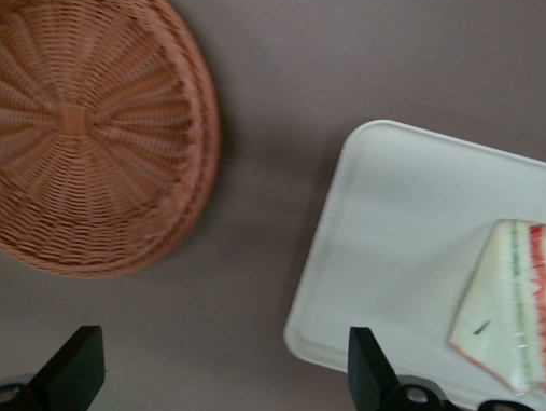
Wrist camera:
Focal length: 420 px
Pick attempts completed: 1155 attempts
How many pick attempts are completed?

1155 pick attempts are completed.

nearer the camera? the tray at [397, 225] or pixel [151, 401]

The tray at [397, 225].

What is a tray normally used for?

Holding or carrying items

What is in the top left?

It is a round, reddish-brown woven basket.

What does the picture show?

A robot gripper is above a grey surface holding a round woven basket and a white tray with a wedge-shaped sandwich-like item on it.

